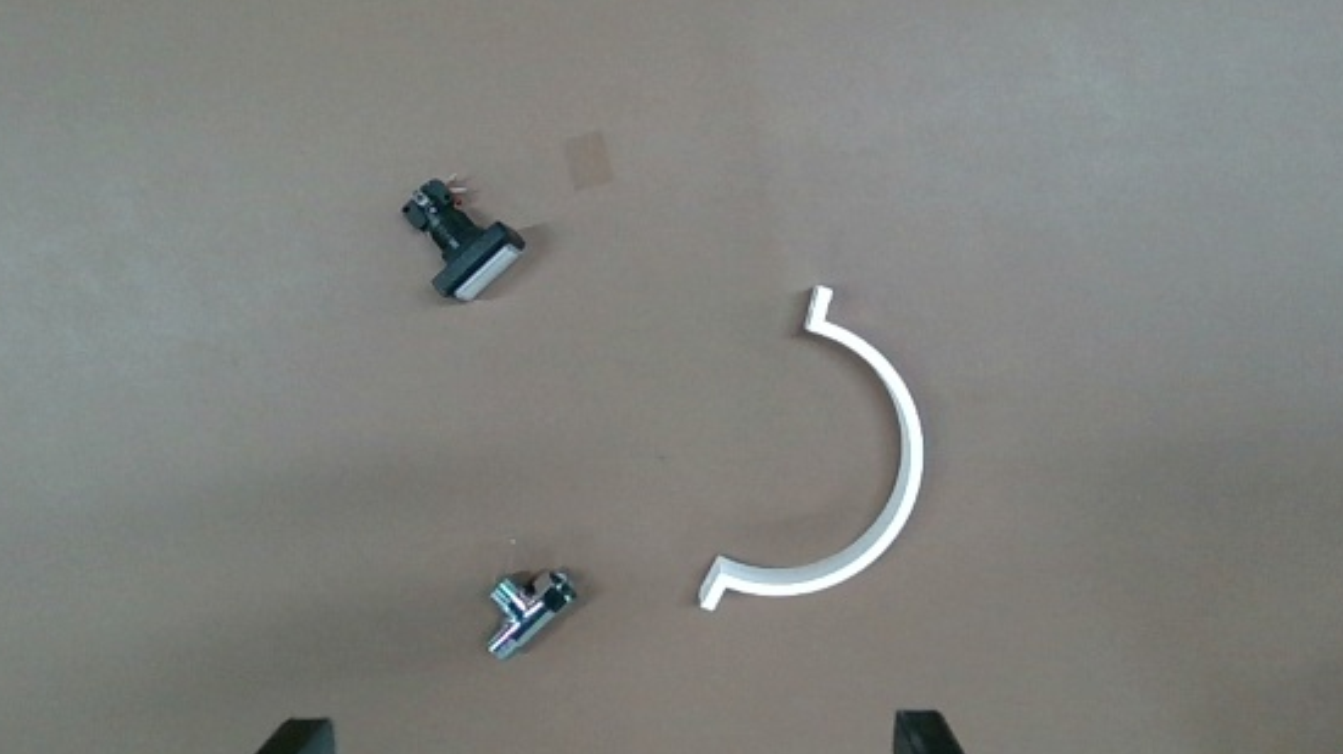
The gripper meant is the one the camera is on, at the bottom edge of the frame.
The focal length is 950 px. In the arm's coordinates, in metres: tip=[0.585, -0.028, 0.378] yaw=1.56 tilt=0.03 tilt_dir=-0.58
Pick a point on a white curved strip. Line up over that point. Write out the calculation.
White curved strip: at (728, 577)
Where the gripper would land: (673, 411)
Gap right in the picture ≈ 0.031 m
Gap up in the picture ≈ -0.094 m
Picture right, in the arm's axes = (cos(yaw), sin(yaw)) = (cos(1.56), sin(1.56)) = (0.011, 1.000)
Picture up, in the arm's axes = (-sin(yaw), cos(yaw)) = (-1.000, 0.011)
Move = gap right × picture right + gap up × picture up = 0.031 × (0.011, 1.000) + (-0.094) × (-1.000, 0.011) = (0.094, 0.030) m
Target = tip + move = (0.585, -0.028) + (0.094, 0.030) = (0.679, 0.002) m
Length of the move = √(0.094² + 0.030²) = 0.099 m
Lined up to begin with (within 0.02 m)? 0.099 ≥ 0.02, so no
